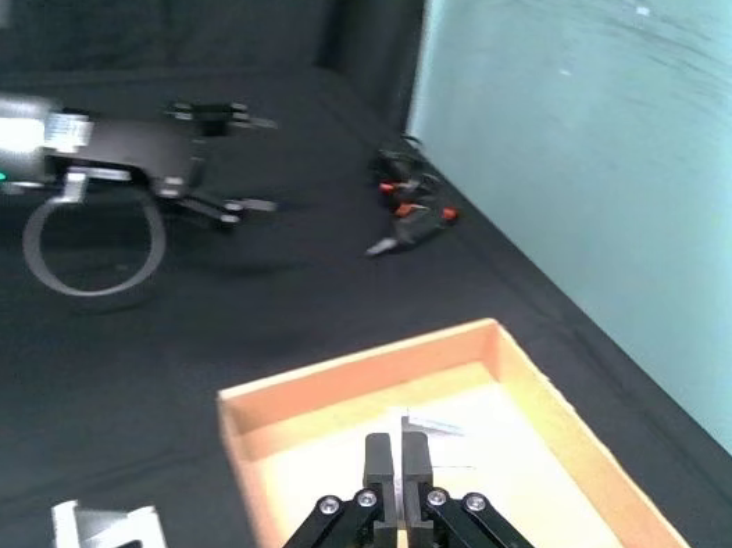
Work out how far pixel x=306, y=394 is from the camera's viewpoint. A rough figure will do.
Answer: 0.35 m
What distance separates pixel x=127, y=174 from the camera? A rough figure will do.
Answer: 0.36 m
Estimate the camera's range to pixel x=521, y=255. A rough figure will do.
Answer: 0.54 m
